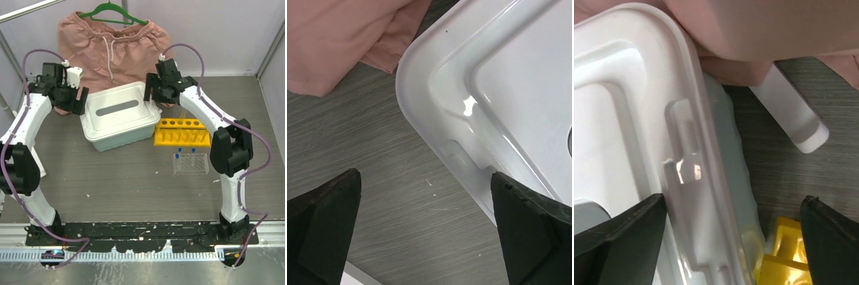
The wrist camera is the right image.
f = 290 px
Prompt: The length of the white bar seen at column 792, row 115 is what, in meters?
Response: I'd put the white bar seen at column 792, row 115 at 0.074 meters.

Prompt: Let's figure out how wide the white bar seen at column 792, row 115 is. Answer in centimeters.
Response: I'd put it at 2.9 centimeters.

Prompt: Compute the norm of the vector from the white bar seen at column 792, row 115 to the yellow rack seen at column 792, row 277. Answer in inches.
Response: Approximately 5.1 inches.

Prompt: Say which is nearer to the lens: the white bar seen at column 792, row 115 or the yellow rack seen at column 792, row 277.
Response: The yellow rack is closer to the camera.

